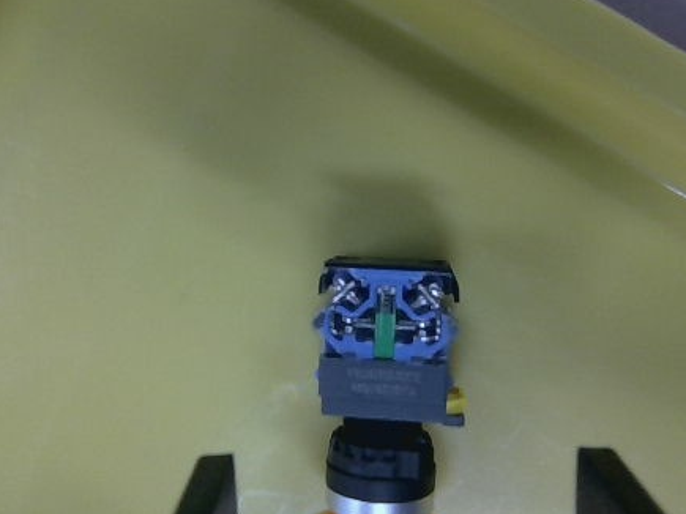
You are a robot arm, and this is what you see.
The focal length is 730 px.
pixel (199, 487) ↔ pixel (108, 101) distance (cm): 12.2
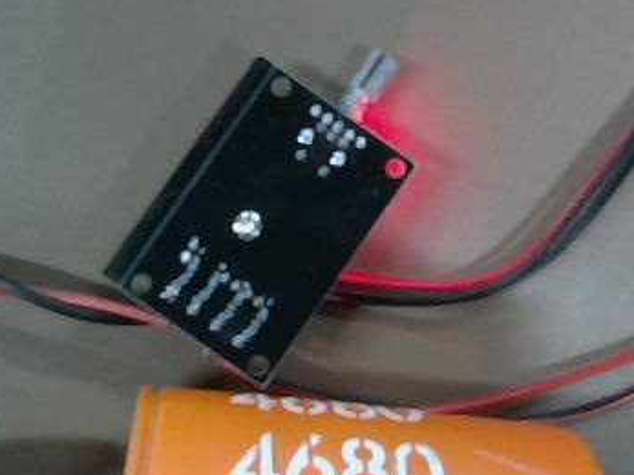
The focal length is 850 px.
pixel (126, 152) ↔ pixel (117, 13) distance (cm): 2.7
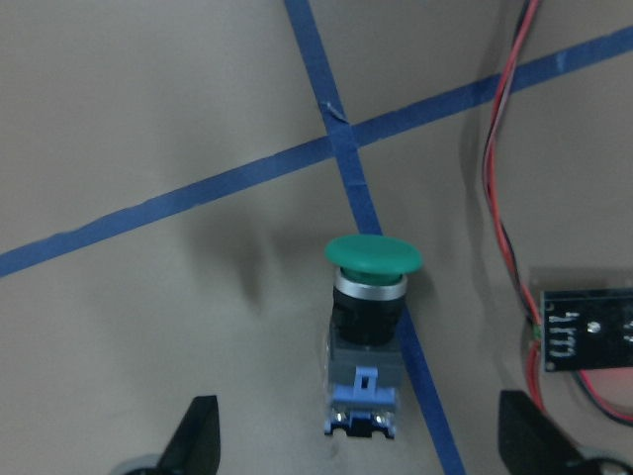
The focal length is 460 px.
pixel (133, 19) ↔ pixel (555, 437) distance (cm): 20.7
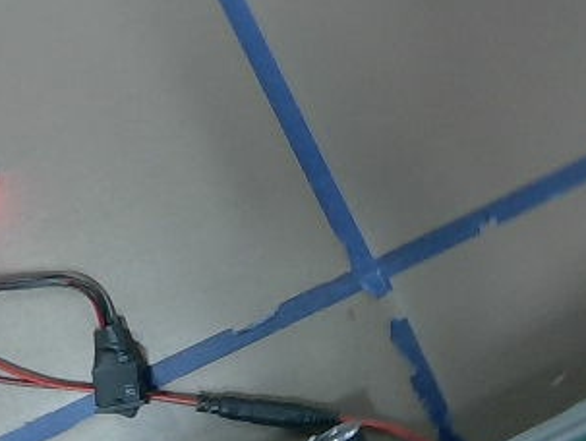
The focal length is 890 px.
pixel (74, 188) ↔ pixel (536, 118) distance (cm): 19.8
